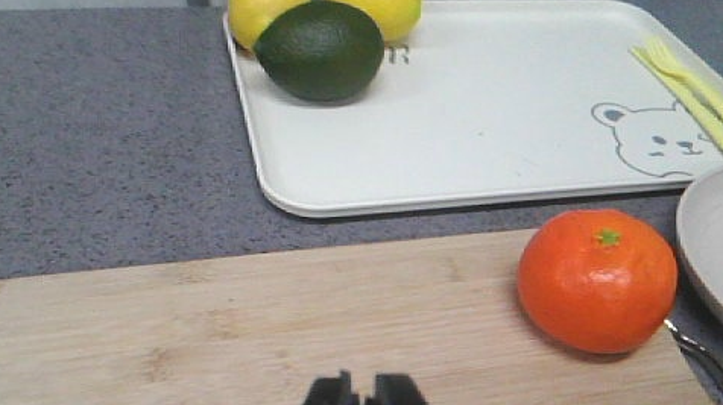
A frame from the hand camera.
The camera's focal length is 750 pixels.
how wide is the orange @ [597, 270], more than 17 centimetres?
No.

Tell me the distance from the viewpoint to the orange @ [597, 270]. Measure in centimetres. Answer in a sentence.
The camera is 33.2 centimetres from the orange @ [597, 270].

